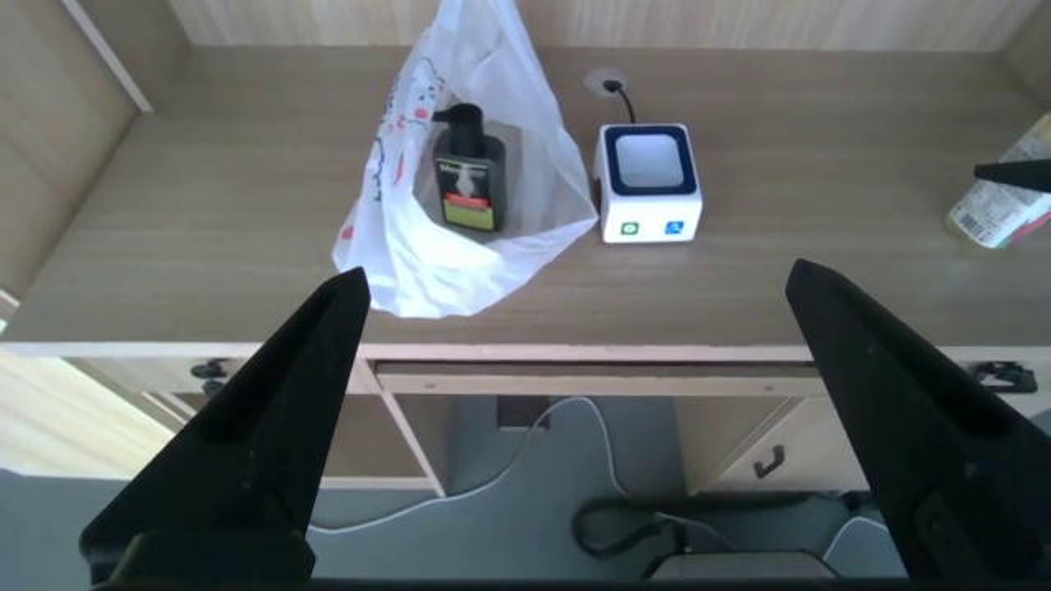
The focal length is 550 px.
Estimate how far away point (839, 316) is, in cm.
10.6
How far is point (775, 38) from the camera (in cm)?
74.1
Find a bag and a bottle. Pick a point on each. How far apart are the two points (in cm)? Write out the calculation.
Bag: at (444, 271), depth ≈ 44.5 cm
Bottle: at (468, 150), depth ≈ 48.6 cm
Difference in the image plane ≈ 11.2 cm
Depth difference = 48.6 - 44.5 = 4.1 cm
Total distance = √(difference in the image plane² + depth difference²) = √(11.2² + 4.1²) = 11.9 cm
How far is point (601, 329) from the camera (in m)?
0.506
